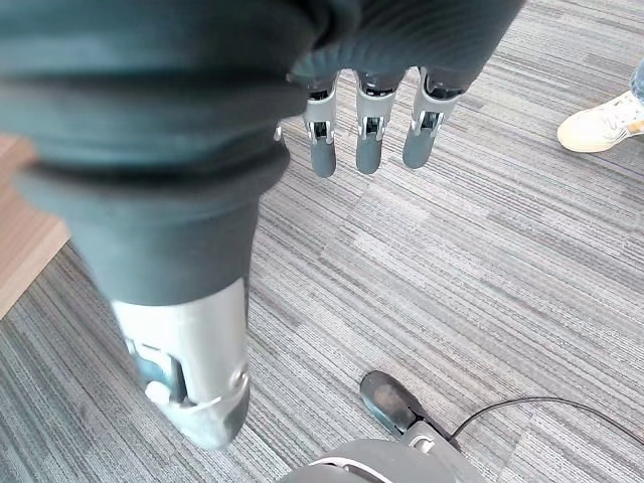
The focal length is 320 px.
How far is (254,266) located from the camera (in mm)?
689

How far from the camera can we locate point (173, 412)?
75mm

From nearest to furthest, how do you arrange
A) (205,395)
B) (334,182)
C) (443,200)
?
(205,395), (443,200), (334,182)

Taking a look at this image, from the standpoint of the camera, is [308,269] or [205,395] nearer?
[205,395]

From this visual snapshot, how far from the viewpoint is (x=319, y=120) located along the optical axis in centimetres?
15.5

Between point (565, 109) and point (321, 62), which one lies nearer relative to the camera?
point (321, 62)

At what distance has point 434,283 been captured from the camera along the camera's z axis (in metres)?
0.60

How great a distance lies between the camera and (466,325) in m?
0.57

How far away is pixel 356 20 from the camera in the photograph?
6.4 centimetres

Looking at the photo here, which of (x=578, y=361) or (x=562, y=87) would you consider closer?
(x=578, y=361)

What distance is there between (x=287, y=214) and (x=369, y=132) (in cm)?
54.8

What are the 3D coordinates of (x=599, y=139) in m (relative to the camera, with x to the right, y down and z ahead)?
(0.544, -0.219, 0.588)

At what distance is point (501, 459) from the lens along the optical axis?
1.661 ft

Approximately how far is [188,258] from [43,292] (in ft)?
3.10

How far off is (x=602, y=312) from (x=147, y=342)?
2.349ft

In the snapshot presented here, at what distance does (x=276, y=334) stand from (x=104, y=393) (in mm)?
385

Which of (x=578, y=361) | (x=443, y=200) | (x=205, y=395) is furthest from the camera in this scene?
(x=443, y=200)

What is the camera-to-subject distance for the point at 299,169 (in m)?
0.74

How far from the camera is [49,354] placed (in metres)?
0.72

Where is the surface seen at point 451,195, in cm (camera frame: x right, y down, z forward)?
(29.4, -12.4, 64.8)

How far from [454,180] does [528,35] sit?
41.3 cm

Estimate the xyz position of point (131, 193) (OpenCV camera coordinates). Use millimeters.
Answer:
(-27, -10, 49)

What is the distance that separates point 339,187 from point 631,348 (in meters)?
0.58
